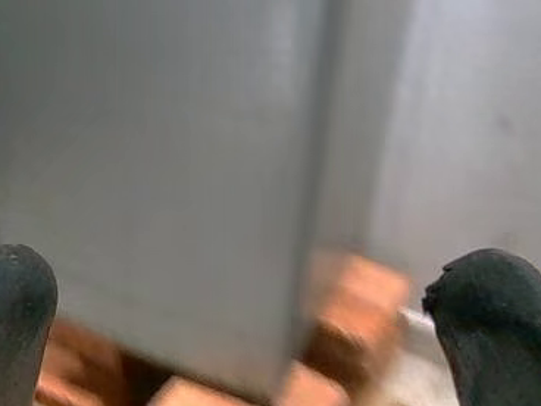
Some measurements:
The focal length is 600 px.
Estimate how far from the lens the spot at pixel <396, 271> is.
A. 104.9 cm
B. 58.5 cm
A

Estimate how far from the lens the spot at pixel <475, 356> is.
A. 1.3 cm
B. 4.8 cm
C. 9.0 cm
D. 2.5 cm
C

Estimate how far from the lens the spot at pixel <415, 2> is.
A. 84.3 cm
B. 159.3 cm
A

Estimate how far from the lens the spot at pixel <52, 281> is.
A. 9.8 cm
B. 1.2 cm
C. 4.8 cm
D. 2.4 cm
A

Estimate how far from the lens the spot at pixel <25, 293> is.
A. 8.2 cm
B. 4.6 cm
A

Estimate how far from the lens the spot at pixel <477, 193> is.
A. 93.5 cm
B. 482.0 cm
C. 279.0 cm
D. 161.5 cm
A

